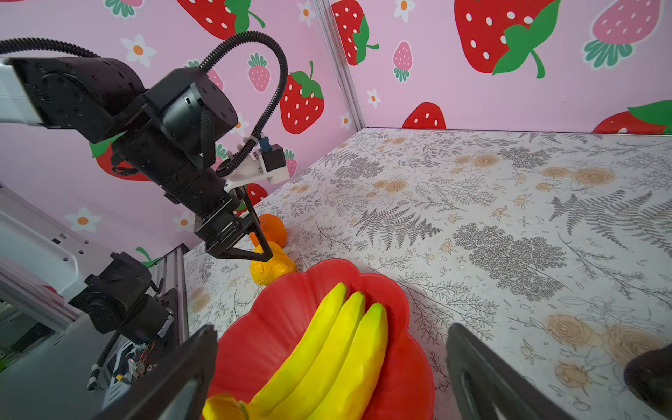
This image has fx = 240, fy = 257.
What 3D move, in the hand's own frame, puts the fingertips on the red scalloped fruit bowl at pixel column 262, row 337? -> 9.3 cm left, then 19.5 cm down, then 14.2 cm forward
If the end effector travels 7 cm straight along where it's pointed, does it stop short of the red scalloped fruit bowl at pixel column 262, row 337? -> yes
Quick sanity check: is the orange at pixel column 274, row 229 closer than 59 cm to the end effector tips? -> yes
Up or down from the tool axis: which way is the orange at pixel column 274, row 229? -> down
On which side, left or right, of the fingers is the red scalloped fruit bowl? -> left
